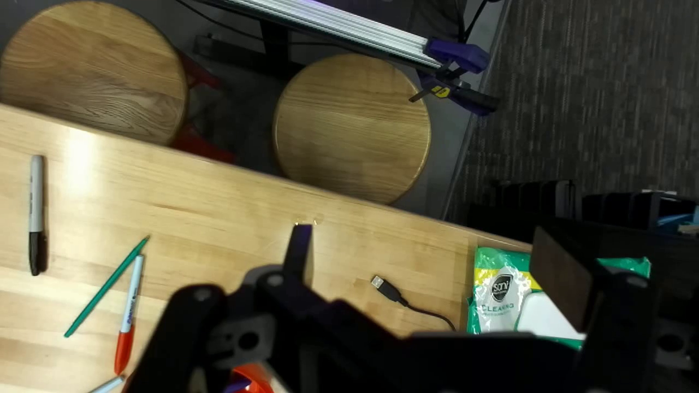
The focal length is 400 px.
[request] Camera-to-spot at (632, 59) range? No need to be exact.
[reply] 149 centimeters.
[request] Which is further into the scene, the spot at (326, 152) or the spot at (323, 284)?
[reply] The spot at (326, 152).
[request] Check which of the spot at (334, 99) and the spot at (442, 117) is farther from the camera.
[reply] The spot at (442, 117).
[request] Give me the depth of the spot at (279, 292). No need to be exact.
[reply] 11 centimeters.
